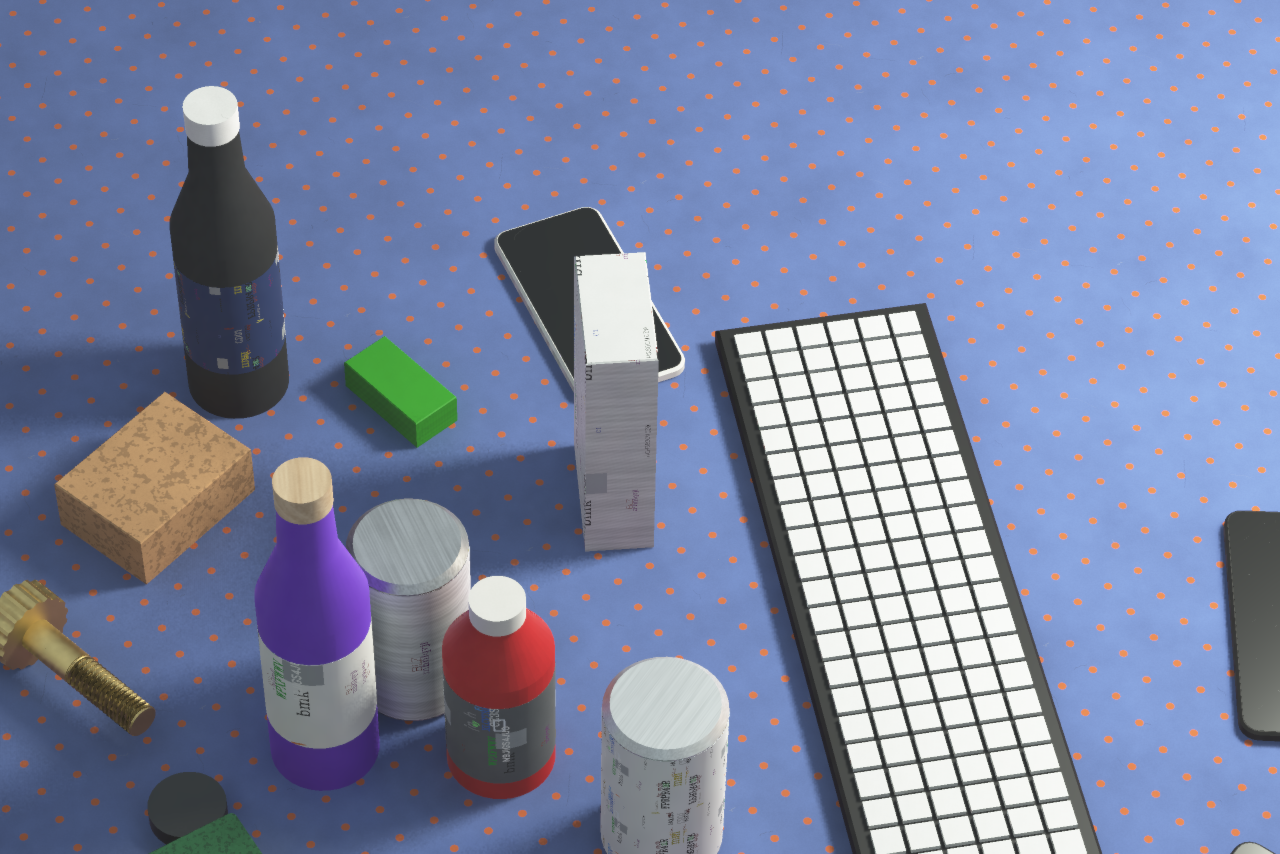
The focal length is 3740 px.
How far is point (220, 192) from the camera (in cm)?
208.6
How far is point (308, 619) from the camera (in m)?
1.93
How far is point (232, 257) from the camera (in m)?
2.11
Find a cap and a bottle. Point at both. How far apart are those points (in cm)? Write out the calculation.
Cap: pixel (184, 805), depth ≈ 202.2 cm
Bottle: pixel (315, 639), depth ≈ 193.8 cm
Gap in the image plane ≈ 12.2 cm
Depth gap = 202.2 - 193.8 = 8.4 cm
Total distance = √(gap in the image plane² + depth gap²) = √(12.2² + 8.4²) = 14.8 cm
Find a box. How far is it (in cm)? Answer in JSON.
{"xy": [615, 400], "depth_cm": 205.1}
